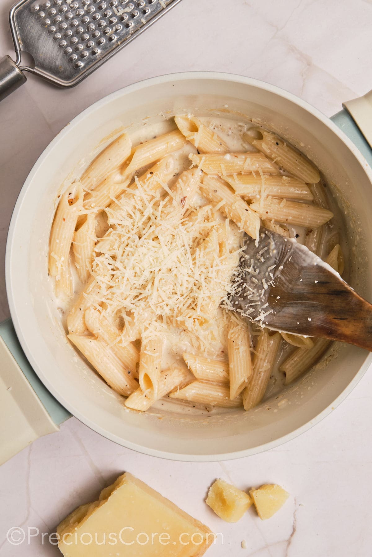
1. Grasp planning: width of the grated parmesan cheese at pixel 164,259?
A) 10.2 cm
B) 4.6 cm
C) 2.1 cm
A
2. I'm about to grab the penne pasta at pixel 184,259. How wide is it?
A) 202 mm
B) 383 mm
A
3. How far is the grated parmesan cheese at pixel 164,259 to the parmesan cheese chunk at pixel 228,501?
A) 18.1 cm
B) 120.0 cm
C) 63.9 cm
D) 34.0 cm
A
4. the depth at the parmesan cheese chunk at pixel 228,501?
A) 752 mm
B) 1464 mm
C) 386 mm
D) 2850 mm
C
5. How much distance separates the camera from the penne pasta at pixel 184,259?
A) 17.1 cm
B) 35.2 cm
B
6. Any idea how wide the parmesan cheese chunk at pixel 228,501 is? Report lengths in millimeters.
24 mm
